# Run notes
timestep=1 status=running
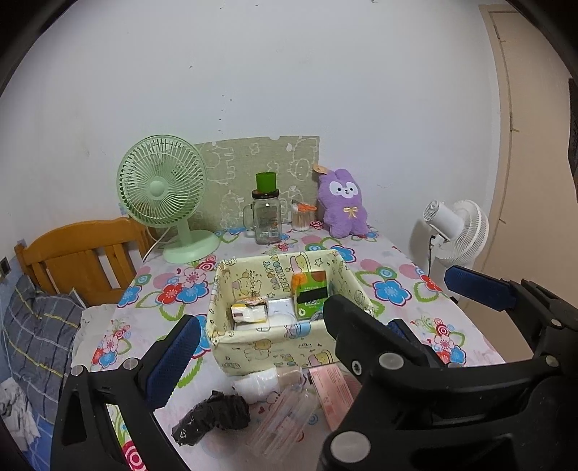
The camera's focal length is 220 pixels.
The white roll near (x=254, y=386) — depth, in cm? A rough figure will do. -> about 24 centimeters
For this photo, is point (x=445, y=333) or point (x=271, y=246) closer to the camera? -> point (x=445, y=333)
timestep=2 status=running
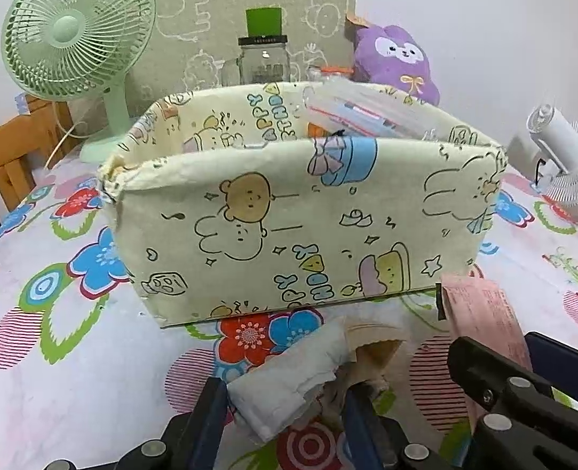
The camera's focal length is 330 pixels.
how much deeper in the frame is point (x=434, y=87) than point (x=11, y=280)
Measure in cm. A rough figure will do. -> about 29 centimeters
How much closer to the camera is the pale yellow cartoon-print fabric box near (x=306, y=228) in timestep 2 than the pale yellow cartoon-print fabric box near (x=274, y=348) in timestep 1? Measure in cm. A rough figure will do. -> 10 centimeters
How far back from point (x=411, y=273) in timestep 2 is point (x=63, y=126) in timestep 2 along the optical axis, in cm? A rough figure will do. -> about 34 centimeters
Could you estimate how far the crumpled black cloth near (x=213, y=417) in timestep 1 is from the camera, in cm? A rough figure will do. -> about 18 centimeters
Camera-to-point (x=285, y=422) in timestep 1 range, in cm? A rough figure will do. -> about 20 centimeters
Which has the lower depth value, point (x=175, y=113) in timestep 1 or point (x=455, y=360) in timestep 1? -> point (x=455, y=360) in timestep 1
